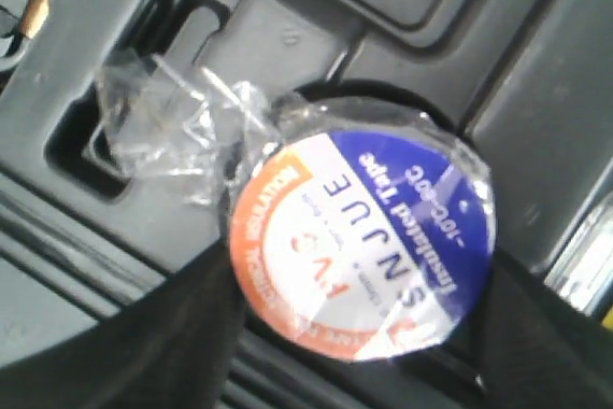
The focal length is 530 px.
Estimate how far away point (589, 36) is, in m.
0.128
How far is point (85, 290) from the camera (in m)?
0.133
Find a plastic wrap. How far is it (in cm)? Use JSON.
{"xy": [357, 210], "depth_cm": 10.1}
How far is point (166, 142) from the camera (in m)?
0.123
